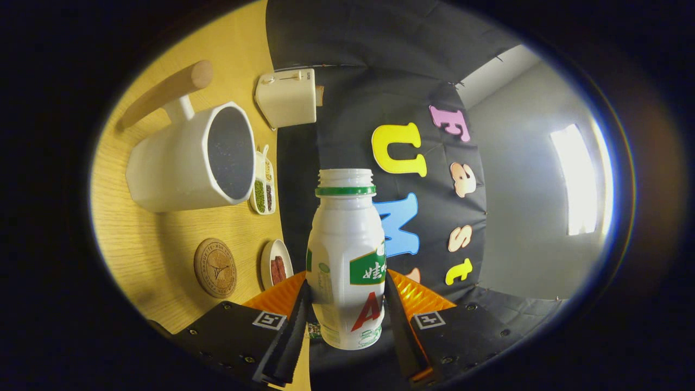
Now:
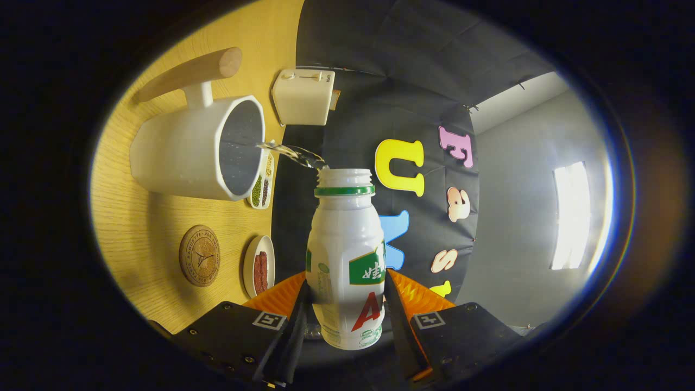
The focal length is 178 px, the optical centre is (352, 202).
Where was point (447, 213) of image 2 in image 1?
[454, 189]
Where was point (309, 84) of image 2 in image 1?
[291, 85]
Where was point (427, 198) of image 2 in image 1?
[431, 177]
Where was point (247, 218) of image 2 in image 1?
[256, 225]
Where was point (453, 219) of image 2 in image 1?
[461, 195]
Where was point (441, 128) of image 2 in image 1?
[431, 107]
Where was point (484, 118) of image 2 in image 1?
[472, 91]
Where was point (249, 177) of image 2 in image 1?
[245, 181]
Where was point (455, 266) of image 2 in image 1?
[472, 243]
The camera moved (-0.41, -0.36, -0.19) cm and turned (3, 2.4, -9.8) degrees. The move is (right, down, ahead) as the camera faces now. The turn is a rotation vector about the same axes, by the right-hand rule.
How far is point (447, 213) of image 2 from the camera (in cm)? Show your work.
Match in image 1: (454, 189)
Lens distortion: too large to triangulate
Estimated depth ≈ 98.2 cm
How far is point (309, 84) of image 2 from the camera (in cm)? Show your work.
Match in image 1: (291, 85)
Lens distortion: too large to triangulate
Estimated depth ≈ 34.7 cm
